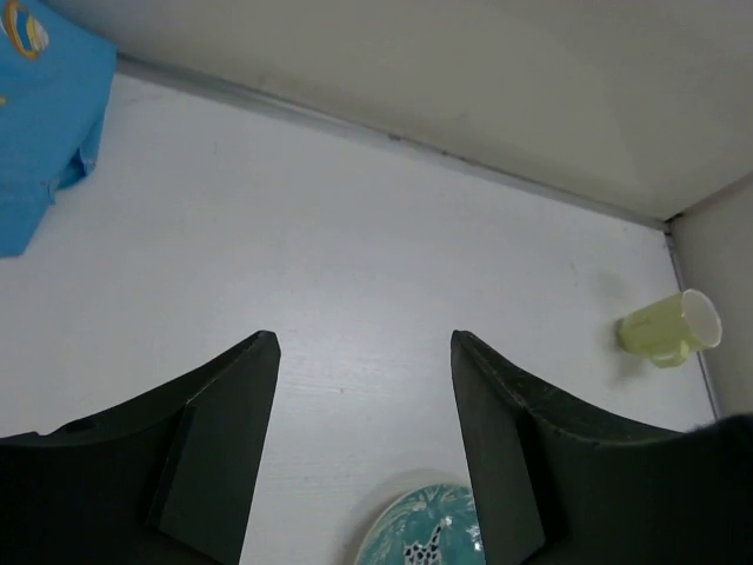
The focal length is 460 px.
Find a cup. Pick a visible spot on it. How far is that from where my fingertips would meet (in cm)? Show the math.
Where the fingertips would meet: pixel (361, 339), depth: about 14.9 cm
Cup: pixel (680, 324), depth: about 61.1 cm
Ahead = object depth - fingertip depth = 61.1 - 14.9 = 46.2 cm
Right of the fingertips: about 40.9 cm
Down from the fingertips: about 3.1 cm
Straight-line distance = sqrt(ahead^2 + right^2 + down^2) = sqrt(46.2^2 + 40.9^2 + 3.1^2) = 61.8 cm
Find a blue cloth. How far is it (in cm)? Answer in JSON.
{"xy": [55, 65], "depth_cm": 42.2}
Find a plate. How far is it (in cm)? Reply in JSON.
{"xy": [430, 526], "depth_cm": 46.3}
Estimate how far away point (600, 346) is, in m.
0.68
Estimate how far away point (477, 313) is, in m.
0.60
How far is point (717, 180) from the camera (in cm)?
79.5
